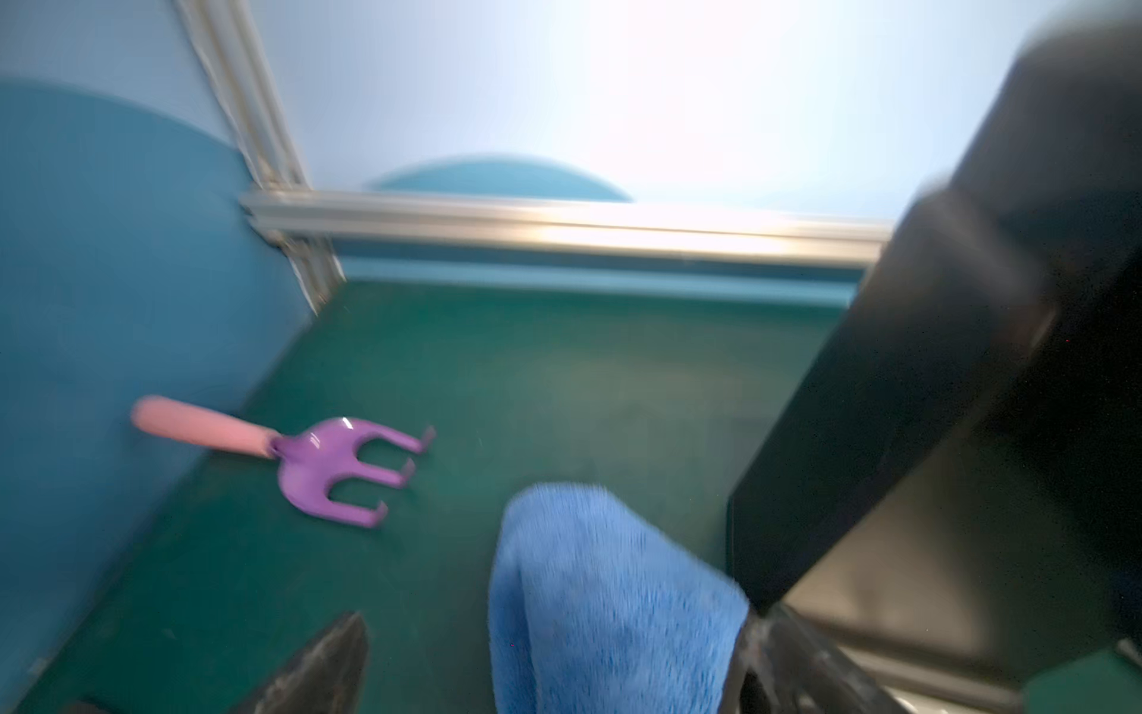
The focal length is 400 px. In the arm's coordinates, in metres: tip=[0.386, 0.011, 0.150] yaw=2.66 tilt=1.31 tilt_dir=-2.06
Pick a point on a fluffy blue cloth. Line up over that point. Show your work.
Fluffy blue cloth: pixel (616, 618)
Going straight down, the gripper lands at: (553, 712)
Offset right in the picture ≈ 0.022 m
Offset up in the picture ≈ 0.012 m
Picture right, in the arm's axes = (cos(yaw), sin(yaw)) = (cos(2.66), sin(2.66)) = (-0.886, 0.463)
Picture up, in the arm's axes = (-sin(yaw), cos(yaw)) = (-0.463, -0.886)
Move = offset right × picture right + offset up × picture up = 0.022 × (-0.886, 0.463) + 0.012 × (-0.463, -0.886) = (-0.025, 0.000) m
Goal = tip + move = (0.386, 0.011) + (-0.025, 0.000) = (0.361, 0.011) m
Distance to move = √((-0.025)² + 0.000²) = 0.025 m
Lined up already (within 0.02 m)? 0.025 ≥ 0.02, so no
